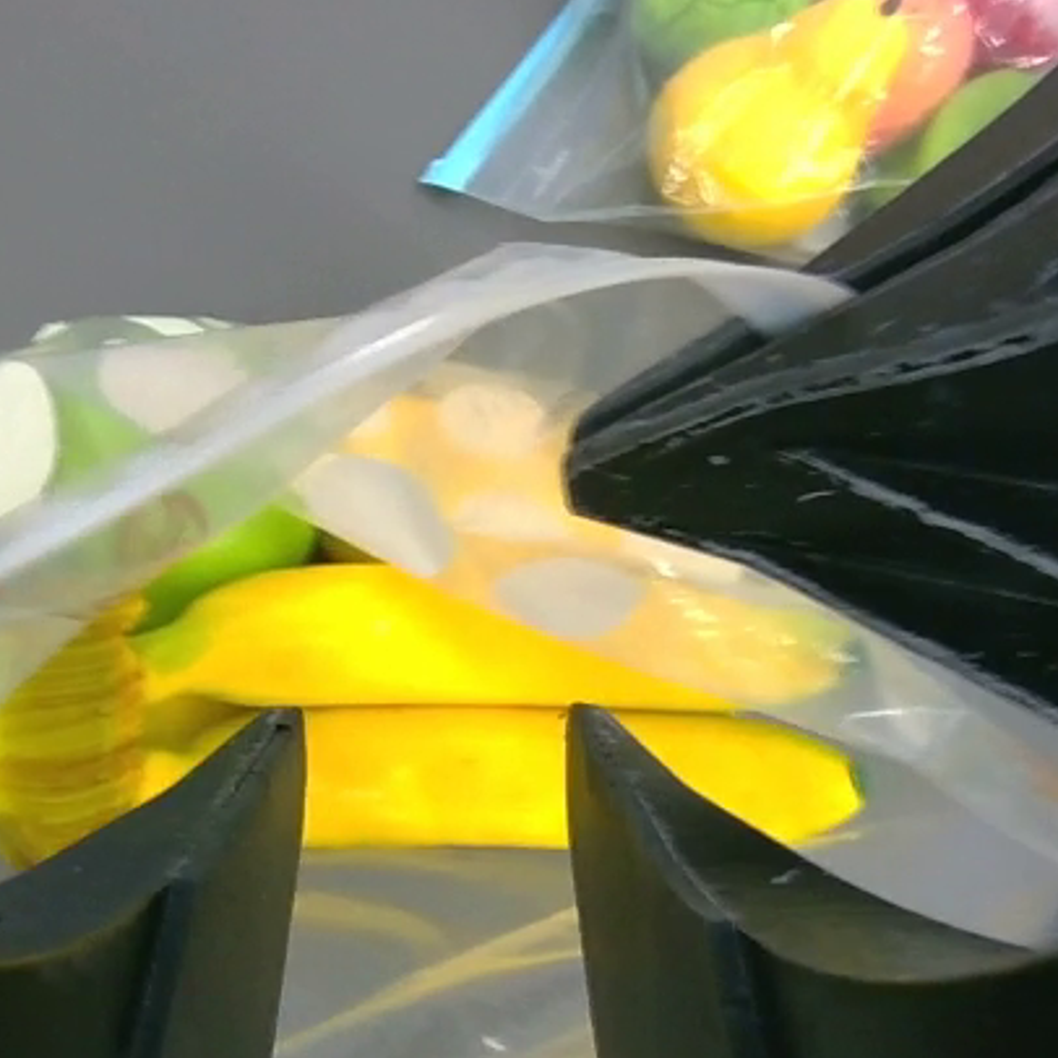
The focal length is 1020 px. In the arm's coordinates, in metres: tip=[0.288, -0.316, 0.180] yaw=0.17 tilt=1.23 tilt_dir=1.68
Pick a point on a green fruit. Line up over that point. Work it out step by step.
Green fruit: pixel (686, 14)
Where the gripper would land: (357, 829)
Error right in the picture ~ 0.112 m
Error up in the picture ~ 0.295 m
Picture right, in the arm's axes = (cos(yaw), sin(yaw)) = (cos(0.17), sin(0.17)) = (0.986, 0.169)
Picture up, in the arm's axes = (-sin(yaw), cos(yaw)) = (-0.169, 0.986)
Move = error right * picture right + error up * picture up = 0.112 * (0.986, 0.169) + 0.295 * (-0.169, 0.986) = (0.061, 0.310) m
New position = tip + move = (0.288, -0.316) + (0.061, 0.310) = (0.349, -0.006) m
Distance to move = sqrt(0.061**2 + 0.310**2) = 0.316 m
Lined up before moving (within 0.02 m)? 0.316 >= 0.02, so no
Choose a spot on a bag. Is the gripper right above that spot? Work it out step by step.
Bag: pixel (743, 110)
Where the gripper would land: (357, 829)
Error right in the picture ~ 0.121 m
Error up in the picture ~ 0.238 m
Picture right, in the arm's axes = (cos(yaw), sin(yaw)) = (cos(0.17), sin(0.17)) = (0.986, 0.169)
Picture up, in the arm's axes = (-sin(yaw), cos(yaw)) = (-0.169, 0.986)
Move = error right * picture right + error up * picture up = 0.121 * (0.986, 0.169) + 0.238 * (-0.169, 0.986) = (0.079, 0.255) m
New position = tip + move = (0.288, -0.316) + (0.079, 0.255) = (0.367, -0.061) m
Distance to move = sqrt(0.079**2 + 0.255**2) = 0.267 m
Lined up (within 0.02 m)? 0.267 >= 0.02, so no
